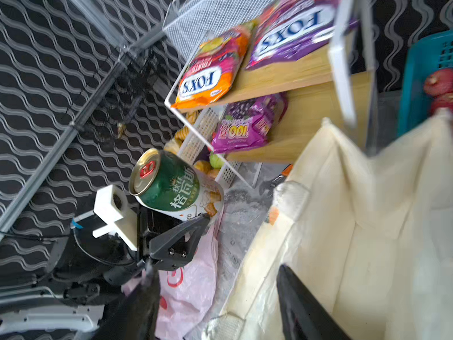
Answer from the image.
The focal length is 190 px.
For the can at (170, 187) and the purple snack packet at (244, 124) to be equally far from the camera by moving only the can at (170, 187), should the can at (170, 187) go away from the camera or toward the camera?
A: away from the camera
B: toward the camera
A
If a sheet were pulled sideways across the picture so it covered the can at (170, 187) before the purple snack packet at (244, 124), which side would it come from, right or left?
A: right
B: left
B
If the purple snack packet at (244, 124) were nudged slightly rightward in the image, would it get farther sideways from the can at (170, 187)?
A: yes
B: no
A
